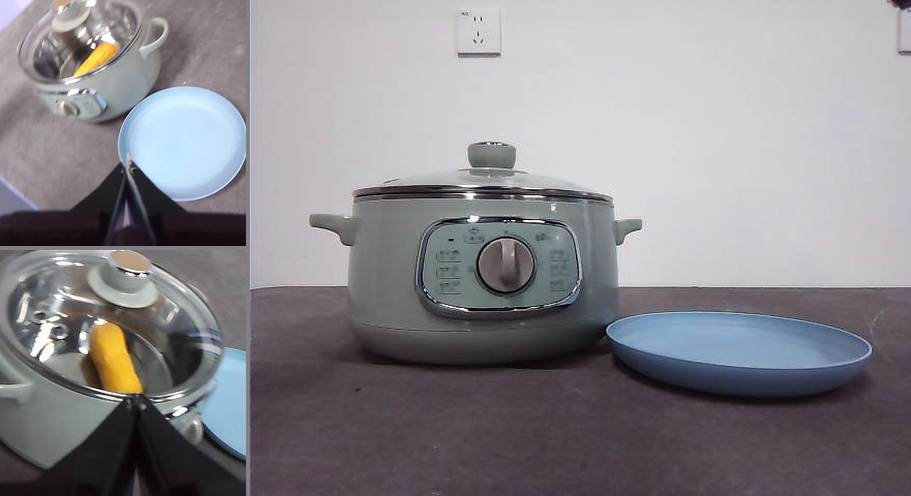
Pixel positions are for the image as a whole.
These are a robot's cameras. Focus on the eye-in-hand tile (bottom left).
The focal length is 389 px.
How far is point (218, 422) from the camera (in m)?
0.499
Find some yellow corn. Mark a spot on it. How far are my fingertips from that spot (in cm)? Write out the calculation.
Where the fingertips would meet: pixel (134, 406), depth ≈ 13.3 cm
Yellow corn: pixel (114, 360), depth ≈ 42.0 cm
Forward = object depth - fingertip depth = 42.0 - 13.3 = 28.7 cm
Right of the fingertips ≈ -2.2 cm
Down from the fingertips ≈ 0.8 cm
Distance = √(forward² + right² + down²) = √(28.7² + (-2.2)² + 0.8²) = 28.8 cm
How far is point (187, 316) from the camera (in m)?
0.461
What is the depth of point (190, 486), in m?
0.061
